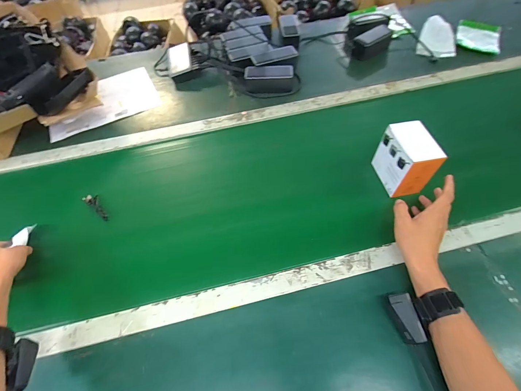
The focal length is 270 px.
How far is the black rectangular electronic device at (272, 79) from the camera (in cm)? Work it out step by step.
Edges: (243, 79), (294, 78)
Real span: about 14.3 cm
Apparent span = sqrt((294 - 243)^2 + (79 - 78)^2) = 51 px
Depth = focal length * real span / apparent span = 270 * 14.3 / 51 = 75.7 cm
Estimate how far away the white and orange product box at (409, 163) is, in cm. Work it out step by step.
Edges: (386, 127), (428, 182)
Real span: about 14.2 cm
Apparent span = sqrt((428 - 386)^2 + (182 - 127)^2) = 69 px
Depth = focal length * real span / apparent span = 270 * 14.2 / 69 = 55.6 cm
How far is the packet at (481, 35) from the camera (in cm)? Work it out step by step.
Edges: (456, 32), (499, 41)
Real span: about 14.7 cm
Apparent span = sqrt((499 - 456)^2 + (41 - 32)^2) = 44 px
Depth = focal length * real span / apparent span = 270 * 14.7 / 44 = 90.2 cm
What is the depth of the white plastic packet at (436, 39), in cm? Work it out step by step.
Edges: (436, 15), (436, 58)
Real span: about 14.2 cm
Apparent span = 58 - 15 = 43 px
Depth = focal length * real span / apparent span = 270 * 14.2 / 43 = 89.2 cm
